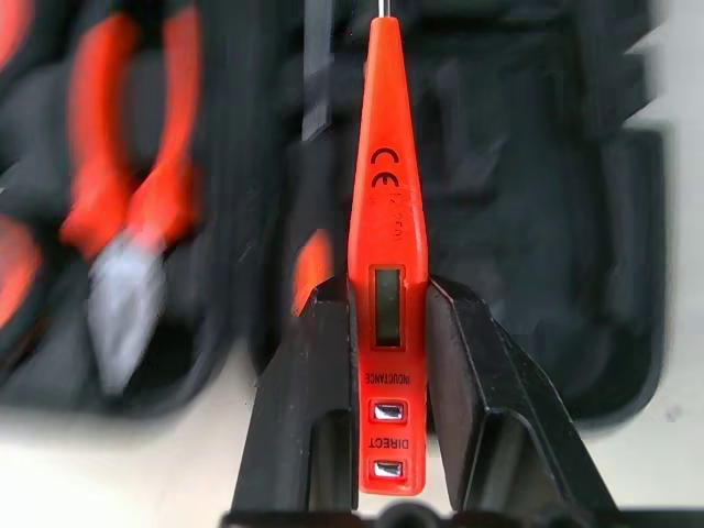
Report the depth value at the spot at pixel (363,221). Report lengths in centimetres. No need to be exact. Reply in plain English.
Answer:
Looking through the camera, the spot at pixel (363,221) is about 9 centimetres away.
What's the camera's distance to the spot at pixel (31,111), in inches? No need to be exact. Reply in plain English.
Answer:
From where the picture was taken, the spot at pixel (31,111) is about 6 inches away.
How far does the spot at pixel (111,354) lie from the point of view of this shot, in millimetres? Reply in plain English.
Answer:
The z-distance from the camera to the spot at pixel (111,354) is 147 millimetres.
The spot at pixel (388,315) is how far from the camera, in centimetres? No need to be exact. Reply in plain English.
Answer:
The distance from the camera to the spot at pixel (388,315) is 9 centimetres.
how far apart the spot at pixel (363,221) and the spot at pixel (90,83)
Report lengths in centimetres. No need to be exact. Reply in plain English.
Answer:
The vector from the spot at pixel (363,221) to the spot at pixel (90,83) has a length of 13 centimetres.
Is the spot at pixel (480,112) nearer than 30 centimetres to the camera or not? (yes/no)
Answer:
yes
